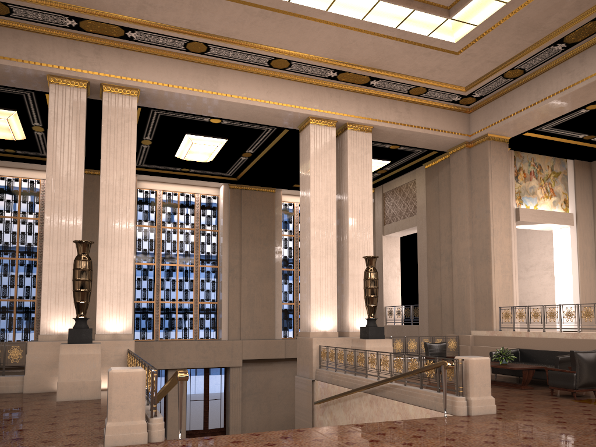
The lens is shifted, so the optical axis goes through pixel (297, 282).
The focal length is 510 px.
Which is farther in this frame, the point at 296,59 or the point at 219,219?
the point at 219,219

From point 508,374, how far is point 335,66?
798cm

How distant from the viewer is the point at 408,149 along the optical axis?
15.5 meters

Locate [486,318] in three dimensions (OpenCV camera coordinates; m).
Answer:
(5.02, 0.95, 13.62)

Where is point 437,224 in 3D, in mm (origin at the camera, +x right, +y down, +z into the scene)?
(4279, -1773, 15674)

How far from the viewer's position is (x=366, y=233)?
1297 centimetres

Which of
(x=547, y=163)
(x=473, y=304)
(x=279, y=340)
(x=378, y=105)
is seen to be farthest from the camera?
(x=279, y=340)

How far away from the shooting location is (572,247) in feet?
51.4

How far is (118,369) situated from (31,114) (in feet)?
32.9

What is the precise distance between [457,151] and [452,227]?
85.8 inches

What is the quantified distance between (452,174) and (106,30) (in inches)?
382

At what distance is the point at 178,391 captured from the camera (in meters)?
5.84

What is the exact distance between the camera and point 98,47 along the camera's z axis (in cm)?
1069

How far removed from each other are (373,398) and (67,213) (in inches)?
279

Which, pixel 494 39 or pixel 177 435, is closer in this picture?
pixel 494 39

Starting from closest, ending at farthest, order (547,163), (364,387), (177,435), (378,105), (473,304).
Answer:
(364,387)
(378,105)
(473,304)
(547,163)
(177,435)

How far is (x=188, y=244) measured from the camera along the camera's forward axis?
61.1 feet

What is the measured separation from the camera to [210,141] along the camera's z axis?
47.2ft

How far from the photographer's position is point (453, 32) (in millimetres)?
10646

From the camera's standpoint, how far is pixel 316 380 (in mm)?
11719

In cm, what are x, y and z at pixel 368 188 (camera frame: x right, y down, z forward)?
(181, -240, 1310)

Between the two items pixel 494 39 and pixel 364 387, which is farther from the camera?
pixel 494 39

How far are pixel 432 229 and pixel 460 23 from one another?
6.71 meters
